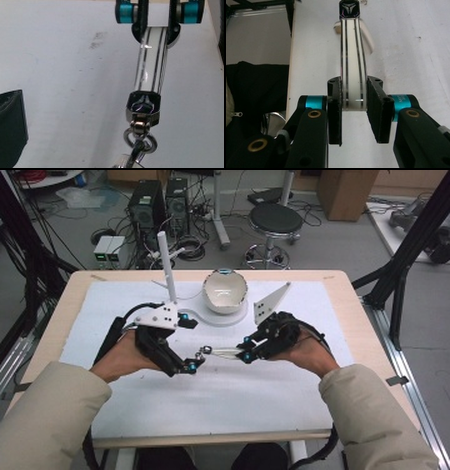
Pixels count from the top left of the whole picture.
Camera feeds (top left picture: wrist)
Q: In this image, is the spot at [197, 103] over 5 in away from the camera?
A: Yes
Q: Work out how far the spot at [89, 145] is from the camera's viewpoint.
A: Roughly 27.3 cm from the viewpoint.
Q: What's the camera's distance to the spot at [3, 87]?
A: Depth: 34.2 cm.
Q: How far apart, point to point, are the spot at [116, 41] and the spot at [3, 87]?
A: Best guess: 20.7 cm.
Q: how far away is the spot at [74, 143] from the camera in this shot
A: Depth: 27.6 cm.
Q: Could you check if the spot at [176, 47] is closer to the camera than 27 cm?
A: No
